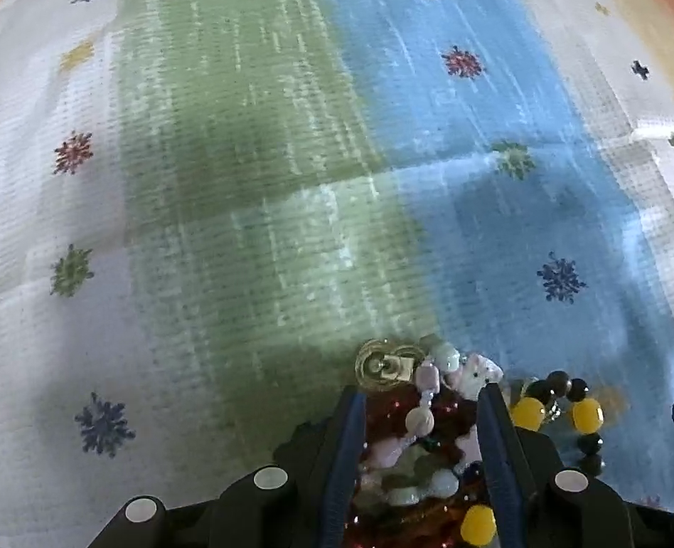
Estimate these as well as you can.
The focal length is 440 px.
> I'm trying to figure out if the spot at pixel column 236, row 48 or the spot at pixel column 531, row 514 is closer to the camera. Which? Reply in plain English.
The spot at pixel column 531, row 514, by the look of it.
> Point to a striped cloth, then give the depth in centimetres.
column 243, row 144, 17.1 centimeters
